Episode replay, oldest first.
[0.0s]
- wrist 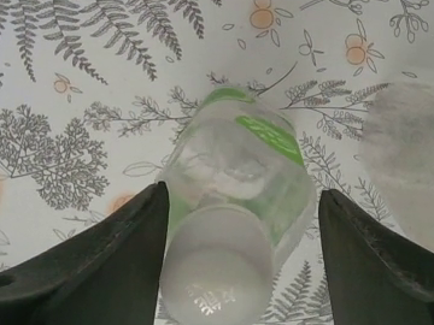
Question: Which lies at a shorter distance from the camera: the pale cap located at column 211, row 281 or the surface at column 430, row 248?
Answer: The pale cap located at column 211, row 281

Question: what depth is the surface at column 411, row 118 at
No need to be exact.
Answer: Roughly 0.26 m

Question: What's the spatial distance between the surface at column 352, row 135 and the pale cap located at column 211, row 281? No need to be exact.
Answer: Roughly 0.18 m

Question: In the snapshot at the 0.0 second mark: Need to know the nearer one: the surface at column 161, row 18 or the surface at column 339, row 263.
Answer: The surface at column 339, row 263

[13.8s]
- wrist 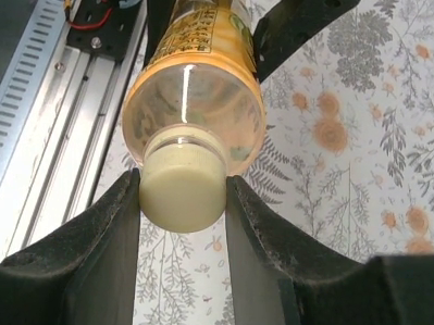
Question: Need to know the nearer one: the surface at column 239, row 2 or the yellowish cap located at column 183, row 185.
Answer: The yellowish cap located at column 183, row 185

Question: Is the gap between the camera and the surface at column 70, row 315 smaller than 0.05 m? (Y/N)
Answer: N

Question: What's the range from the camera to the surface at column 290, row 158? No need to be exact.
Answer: Roughly 0.51 m

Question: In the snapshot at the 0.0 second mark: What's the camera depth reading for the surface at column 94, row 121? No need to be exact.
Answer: Roughly 0.29 m

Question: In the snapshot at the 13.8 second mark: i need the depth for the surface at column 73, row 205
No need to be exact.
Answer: Roughly 0.43 m

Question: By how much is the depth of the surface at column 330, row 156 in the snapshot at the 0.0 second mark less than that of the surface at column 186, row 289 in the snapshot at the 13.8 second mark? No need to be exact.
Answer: 0.16 m

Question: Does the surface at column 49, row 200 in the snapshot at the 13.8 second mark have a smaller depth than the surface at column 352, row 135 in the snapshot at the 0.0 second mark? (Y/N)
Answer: N

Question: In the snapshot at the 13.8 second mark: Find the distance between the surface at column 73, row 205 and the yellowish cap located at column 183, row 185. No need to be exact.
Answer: Roughly 0.33 m

